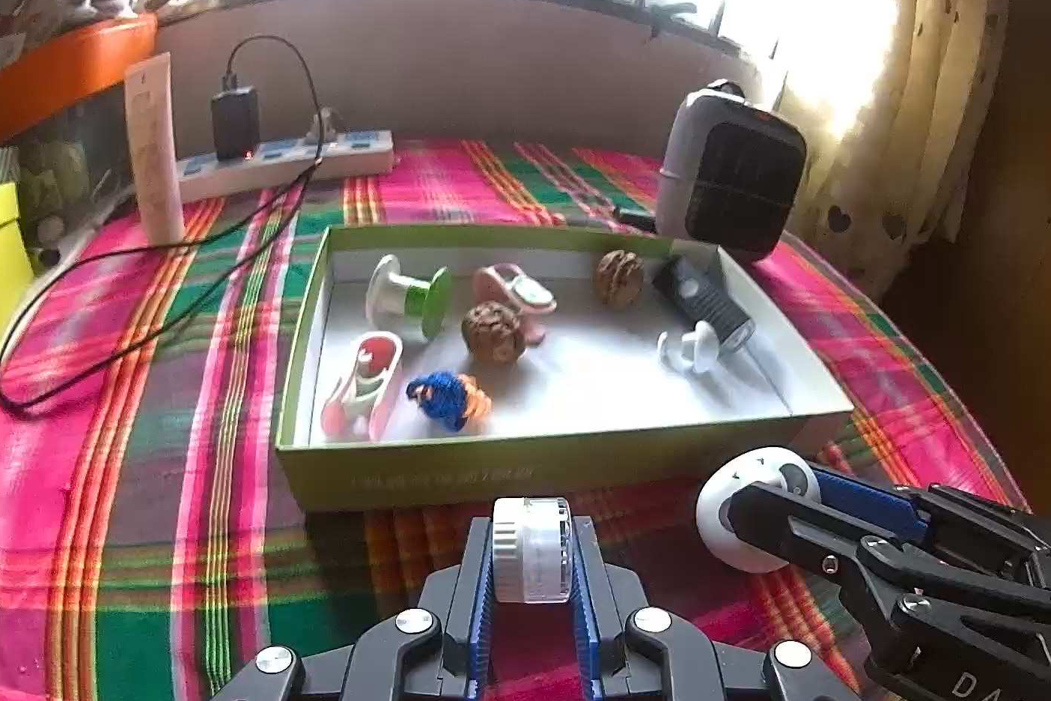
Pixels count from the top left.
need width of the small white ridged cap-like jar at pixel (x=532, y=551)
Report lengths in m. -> 0.019 m
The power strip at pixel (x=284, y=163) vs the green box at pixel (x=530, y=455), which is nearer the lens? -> The green box is nearer the lens.
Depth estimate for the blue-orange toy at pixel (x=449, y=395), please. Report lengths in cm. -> Maybe 17.0 cm.
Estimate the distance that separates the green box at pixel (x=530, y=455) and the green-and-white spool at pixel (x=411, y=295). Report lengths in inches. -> Best guess: 3.9 in.
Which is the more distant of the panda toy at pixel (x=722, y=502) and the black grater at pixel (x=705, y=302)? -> Farther: the black grater
